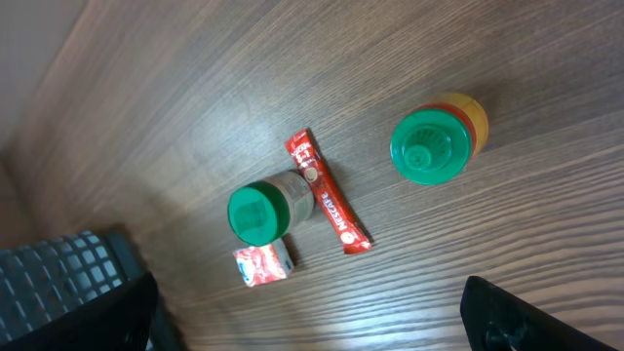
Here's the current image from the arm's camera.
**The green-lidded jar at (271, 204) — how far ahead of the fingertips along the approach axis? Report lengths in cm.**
Roughly 19.8 centimeters.

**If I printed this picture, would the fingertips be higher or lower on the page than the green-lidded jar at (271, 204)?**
Lower.

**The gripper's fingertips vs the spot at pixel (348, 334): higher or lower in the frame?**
Higher.

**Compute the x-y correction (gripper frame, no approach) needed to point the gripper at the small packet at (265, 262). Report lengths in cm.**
Left by 5.7 centimeters; down by 20.1 centimeters.

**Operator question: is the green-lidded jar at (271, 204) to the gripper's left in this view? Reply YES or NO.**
YES.

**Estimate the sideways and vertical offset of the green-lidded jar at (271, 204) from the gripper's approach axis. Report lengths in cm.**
Left by 3.8 centimeters; down by 8.4 centimeters.

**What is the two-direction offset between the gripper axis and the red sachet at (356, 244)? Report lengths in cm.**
Right by 5.2 centimeters; down by 14.9 centimeters.

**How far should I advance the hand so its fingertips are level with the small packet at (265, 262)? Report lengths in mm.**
Roughly 251 millimeters.

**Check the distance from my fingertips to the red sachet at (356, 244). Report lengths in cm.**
Roughly 27.3 centimeters.

